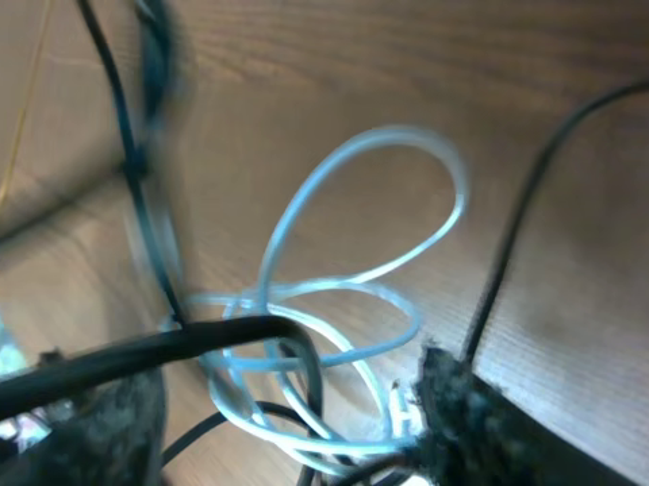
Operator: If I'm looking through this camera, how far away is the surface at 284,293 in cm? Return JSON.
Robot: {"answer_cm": 32.9}
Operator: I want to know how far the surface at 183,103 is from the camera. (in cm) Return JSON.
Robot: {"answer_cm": 43.3}
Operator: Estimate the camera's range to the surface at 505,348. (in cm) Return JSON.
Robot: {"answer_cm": 23.8}
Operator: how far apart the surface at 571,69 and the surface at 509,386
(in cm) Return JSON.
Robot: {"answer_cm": 16.5}
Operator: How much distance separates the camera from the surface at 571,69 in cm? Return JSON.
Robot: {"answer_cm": 23.3}
